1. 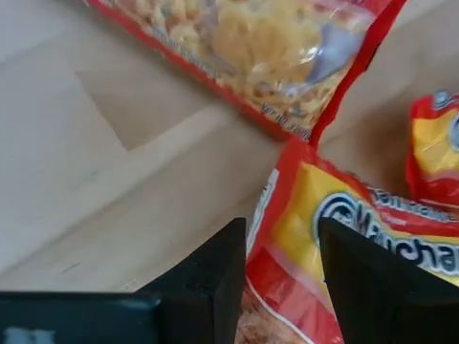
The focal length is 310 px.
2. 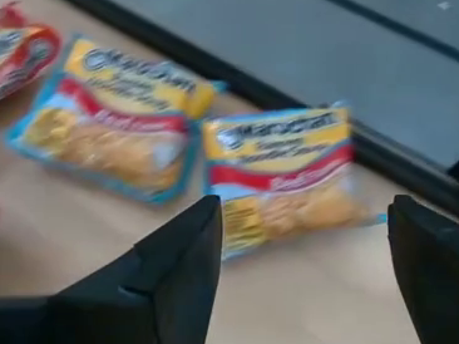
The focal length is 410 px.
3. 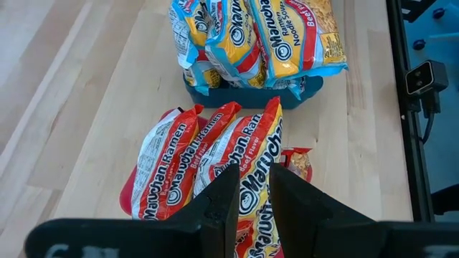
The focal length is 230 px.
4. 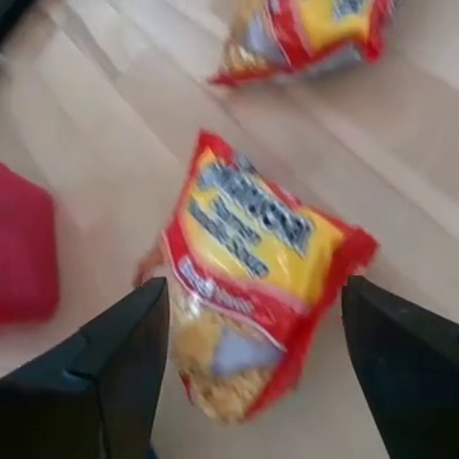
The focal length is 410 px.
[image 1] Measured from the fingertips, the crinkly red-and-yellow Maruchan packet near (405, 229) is 67 mm away.
